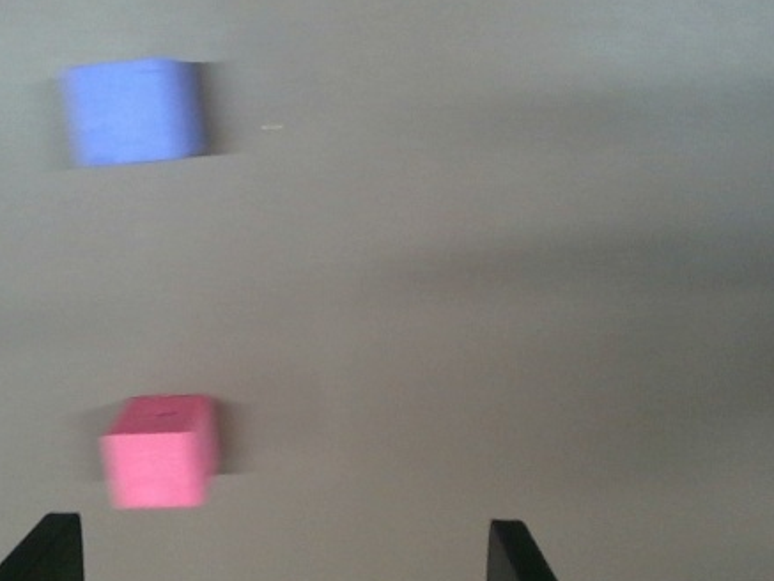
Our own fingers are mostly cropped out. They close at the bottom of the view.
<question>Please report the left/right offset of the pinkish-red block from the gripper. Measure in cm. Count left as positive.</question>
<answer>+10.7</answer>
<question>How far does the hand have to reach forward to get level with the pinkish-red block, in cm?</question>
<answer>30.5</answer>
